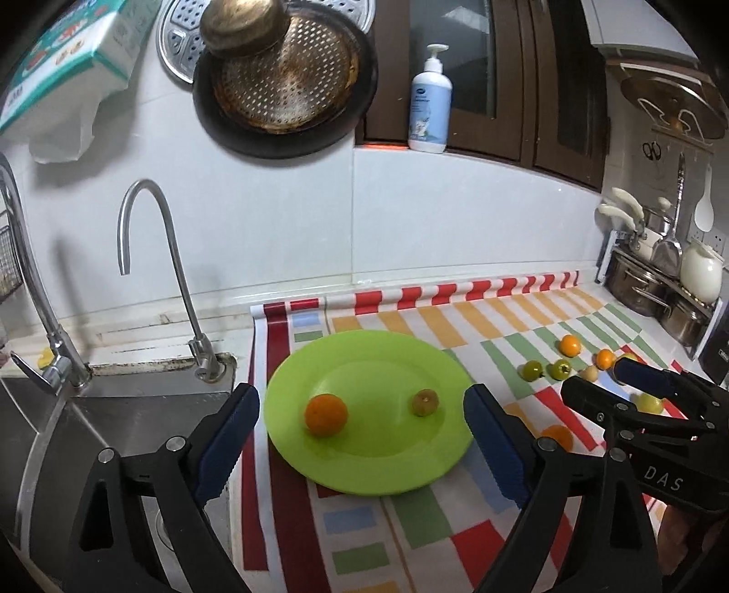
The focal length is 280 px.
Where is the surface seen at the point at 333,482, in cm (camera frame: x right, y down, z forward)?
(-2.2, 13.9, 19.5)

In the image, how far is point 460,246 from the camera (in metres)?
0.451

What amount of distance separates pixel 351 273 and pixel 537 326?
1.089ft

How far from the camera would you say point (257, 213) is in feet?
1.116

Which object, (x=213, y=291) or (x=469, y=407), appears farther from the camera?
(x=213, y=291)

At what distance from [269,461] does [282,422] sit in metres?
0.041

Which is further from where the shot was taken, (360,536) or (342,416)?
(342,416)

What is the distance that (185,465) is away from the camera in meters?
0.061

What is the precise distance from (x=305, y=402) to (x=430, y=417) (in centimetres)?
13.1

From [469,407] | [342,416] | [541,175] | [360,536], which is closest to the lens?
[469,407]

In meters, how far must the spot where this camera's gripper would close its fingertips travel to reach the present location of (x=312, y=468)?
0.130

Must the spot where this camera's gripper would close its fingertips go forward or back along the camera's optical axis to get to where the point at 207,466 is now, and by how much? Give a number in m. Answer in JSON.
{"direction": "back", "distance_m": 0.066}

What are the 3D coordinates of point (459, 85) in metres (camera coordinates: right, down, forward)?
(0.178, -0.408, 0.365)

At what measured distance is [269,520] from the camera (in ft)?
0.566

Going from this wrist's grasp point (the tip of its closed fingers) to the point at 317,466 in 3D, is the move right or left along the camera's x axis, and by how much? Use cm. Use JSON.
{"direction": "left", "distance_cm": 3.7}

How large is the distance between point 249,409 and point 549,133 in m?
0.717

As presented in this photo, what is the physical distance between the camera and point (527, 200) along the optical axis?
43.4 cm

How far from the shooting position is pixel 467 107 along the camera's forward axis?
1.276ft

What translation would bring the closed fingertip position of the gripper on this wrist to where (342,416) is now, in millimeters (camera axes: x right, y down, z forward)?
(-17, 62, 114)

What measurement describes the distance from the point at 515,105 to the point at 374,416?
0.611 m

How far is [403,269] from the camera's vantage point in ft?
1.463

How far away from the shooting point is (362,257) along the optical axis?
41.7 cm

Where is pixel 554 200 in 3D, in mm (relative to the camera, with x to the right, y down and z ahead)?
(401, -228, 448)

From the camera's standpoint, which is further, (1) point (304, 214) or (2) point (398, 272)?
(2) point (398, 272)

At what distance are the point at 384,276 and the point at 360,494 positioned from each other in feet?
1.071

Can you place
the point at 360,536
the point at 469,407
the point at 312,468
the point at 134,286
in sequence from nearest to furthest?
the point at 469,407, the point at 360,536, the point at 312,468, the point at 134,286

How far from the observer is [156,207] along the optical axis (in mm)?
288
